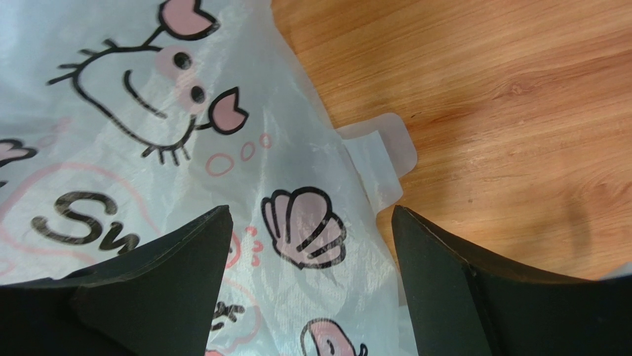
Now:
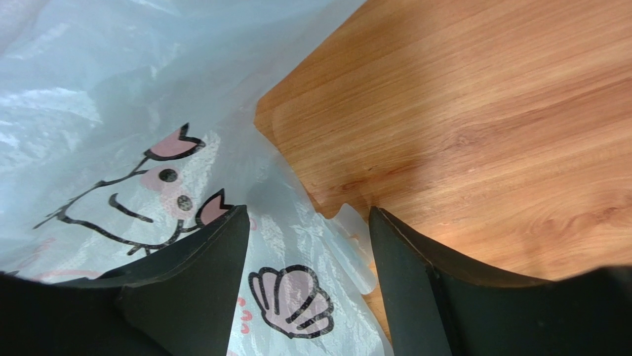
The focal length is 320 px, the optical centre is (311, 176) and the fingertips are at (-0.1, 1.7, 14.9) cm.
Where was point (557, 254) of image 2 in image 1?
[605, 224]
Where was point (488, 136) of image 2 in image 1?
[544, 85]
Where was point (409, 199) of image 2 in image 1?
[450, 151]
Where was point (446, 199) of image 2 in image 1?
[490, 154]
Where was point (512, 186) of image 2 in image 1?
[564, 143]
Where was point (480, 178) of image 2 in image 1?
[529, 132]
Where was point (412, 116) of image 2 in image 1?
[463, 59]
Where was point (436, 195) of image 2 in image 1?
[479, 149]
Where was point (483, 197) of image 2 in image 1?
[530, 154]
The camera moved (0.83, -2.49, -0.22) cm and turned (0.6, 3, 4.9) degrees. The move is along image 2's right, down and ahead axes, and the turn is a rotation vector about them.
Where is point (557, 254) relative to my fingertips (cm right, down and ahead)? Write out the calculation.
Same point in image 1: (605, 224)
Lens distortion: small
With the camera's turn undone = (605, 224) rotated by (-0.6, -3, -4.9) degrees = (579, 202)
Parallax in y = 202 - 254 = -52 px
Pixels from centre = 202 - 176 = 26 px
Depth = (focal length * move down - pixels from centre * move ahead) / parallax = (320 * (-2.49) - 26 * (-0.22)) / (-52) = (-796.8 - (-5.72)) / (-52) = -791.08 / (-52) = 15.2 cm
Right of the camera = (x - centre x) * depth / focal length = (557 - 311) * 15.2 / 320 = 11.7 cm
Down from the camera = (y - centre y) * depth / focal length = (254 - 176) * 15.2 / 320 = 3.7 cm
From the fingertips = (right, down, depth) - fingertips = (11.7, 3.7, 15.2) - (-0.1, 1.7, 14.9) = (11.8, 2.0, 0.3) cm
Between the fingers? no
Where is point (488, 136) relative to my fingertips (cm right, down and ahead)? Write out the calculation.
Same point in image 1: (544, 85)
Lens distortion: small
With the camera's turn undone = (544, 85) rotated by (-0.6, -3, -4.9) degrees = (511, 74)
Parallax in y = 74 - 136 = -62 px
Pixels from centre = 74 - 176 = -102 px
Depth = (focal length * move down - pixels from centre * move ahead) / parallax = (320 * (-2.49) - (-102) * (-0.22)) / (-62) = (-796.8 - 22.44) / (-62) = -819.24 / (-62) = 13.2 cm
Right of the camera = (x - centre x) * depth / focal length = (488 - 311) * 13.2 / 320 = 7.3 cm
Down from the camera = (y - centre y) * depth / focal length = (136 - 176) * 13.2 / 320 = -1.6 cm
From the fingertips = (right, down, depth) - fingertips = (7.3, -1.6, 13.2) - (-0.1, 1.7, 14.9) = (7.4, -3.3, -1.7) cm
Between the fingers? no
